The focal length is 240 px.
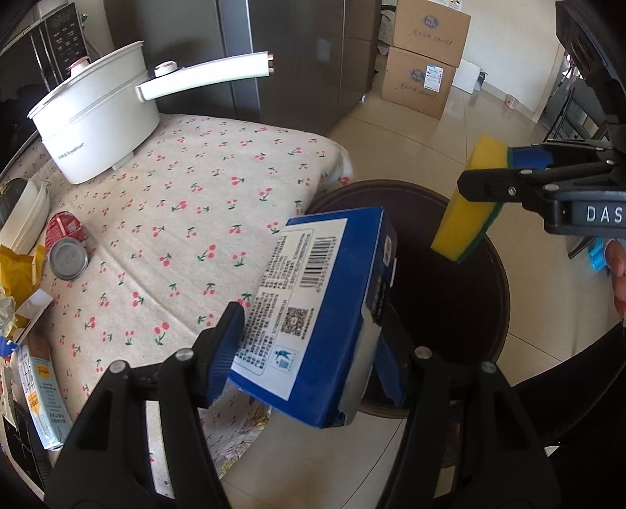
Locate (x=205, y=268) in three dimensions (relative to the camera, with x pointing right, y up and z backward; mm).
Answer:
(-78, -18, -182)

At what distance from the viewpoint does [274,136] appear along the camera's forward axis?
0.926 ft

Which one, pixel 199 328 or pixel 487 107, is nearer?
pixel 199 328

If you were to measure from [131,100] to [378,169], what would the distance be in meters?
0.668

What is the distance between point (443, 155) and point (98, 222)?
1.012 metres

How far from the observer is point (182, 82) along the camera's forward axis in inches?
9.84

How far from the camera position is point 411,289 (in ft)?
1.302

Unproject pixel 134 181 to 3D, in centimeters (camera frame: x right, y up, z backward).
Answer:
(-22.5, 8.7, -25.6)

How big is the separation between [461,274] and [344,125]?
29.05 inches

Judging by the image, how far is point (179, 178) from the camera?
0.819ft

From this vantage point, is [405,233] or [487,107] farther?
[487,107]

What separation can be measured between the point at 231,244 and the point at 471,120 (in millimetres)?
1489

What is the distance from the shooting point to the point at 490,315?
0.668ft

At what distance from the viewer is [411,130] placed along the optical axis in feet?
2.748

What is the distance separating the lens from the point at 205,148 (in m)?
0.281

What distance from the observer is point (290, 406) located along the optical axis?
0.247ft

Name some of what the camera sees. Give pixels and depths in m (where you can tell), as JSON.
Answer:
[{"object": "small carton", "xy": [43, 392]}, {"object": "blue carton", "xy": [313, 305], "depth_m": 0.095}, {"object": "cherry-print tablecloth", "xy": [188, 219], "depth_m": 0.212}, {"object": "round dark brown bin", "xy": [497, 298], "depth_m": 0.202}]

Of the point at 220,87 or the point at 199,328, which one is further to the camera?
the point at 220,87
